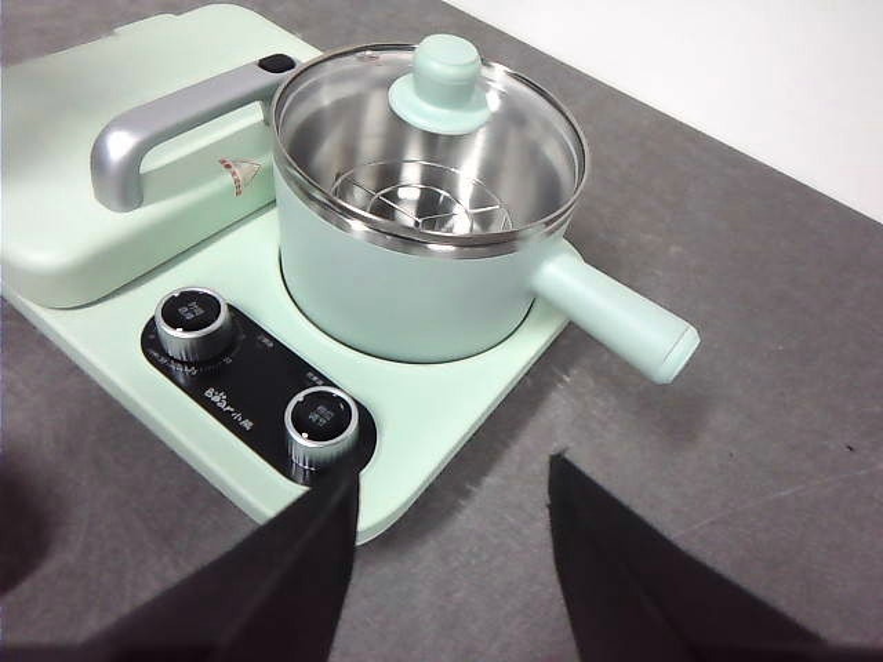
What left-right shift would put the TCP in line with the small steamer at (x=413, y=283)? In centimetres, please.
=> left 1.9 centimetres
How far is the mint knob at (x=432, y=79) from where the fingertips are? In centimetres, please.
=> 21.4 centimetres
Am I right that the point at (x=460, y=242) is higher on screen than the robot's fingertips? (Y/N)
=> Y
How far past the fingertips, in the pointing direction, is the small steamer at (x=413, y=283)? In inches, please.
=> 6.6 inches
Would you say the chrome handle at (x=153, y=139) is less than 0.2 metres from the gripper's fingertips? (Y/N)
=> N
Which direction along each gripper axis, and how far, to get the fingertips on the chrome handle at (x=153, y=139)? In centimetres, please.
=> left 14.7 centimetres, up 4.8 centimetres, forward 21.6 centimetres
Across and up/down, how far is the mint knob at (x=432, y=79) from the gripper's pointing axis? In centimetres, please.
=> left 1.0 centimetres, up 7.5 centimetres
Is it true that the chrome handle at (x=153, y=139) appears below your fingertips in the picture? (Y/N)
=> N
